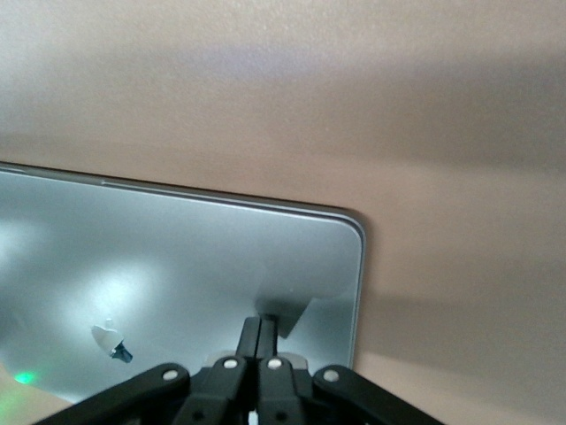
Q: How far does the camera sit from the lid at (176, 266)? I need it in centimetres.
A: 17.2 cm
Q: Range to the spot at pixel (190, 116)? I need it in centimetres.
A: 14.3 cm
Q: Compared with the spot at pixel (262, 224), is the spot at pixel (41, 121) farther from the camera?
A: yes
Q: Is the spot at pixel (308, 205) nearer the camera than the spot at pixel (220, 370), or is it the reverse?
A: the spot at pixel (220, 370)
Q: Depth of the spot at pixel (90, 151) from the viewer? I need it in centimetres.
A: 17.0 cm
Q: Between the spot at pixel (41, 121) and the spot at pixel (90, 151), what's the distance? I need it in centimetres.
A: 3.2 cm
Q: I'd like the distance from the camera to the spot at pixel (208, 57). I need it in centimetres.
A: 13.0 cm
